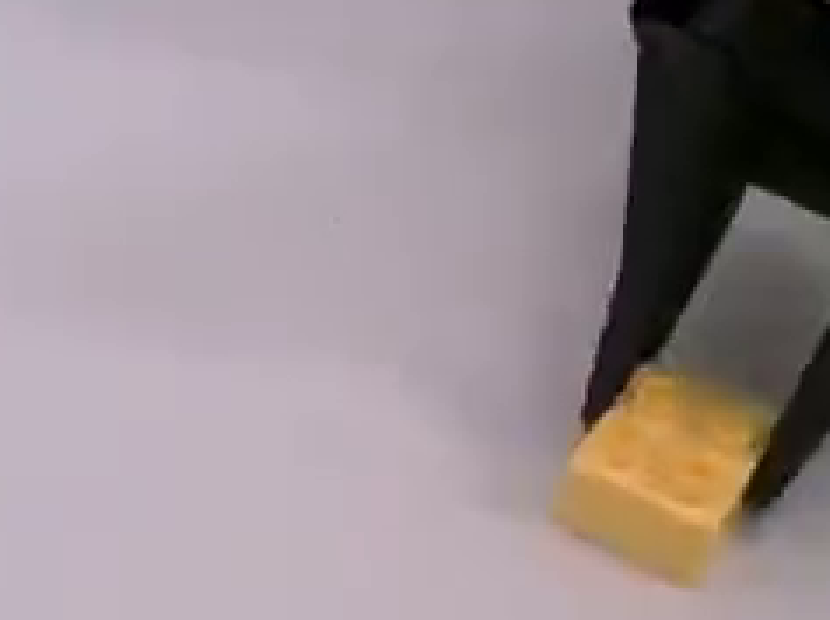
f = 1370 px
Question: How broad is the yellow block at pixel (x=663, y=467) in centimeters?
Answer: 3.3 centimetres

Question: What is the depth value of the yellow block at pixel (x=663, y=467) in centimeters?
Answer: 26.9 centimetres

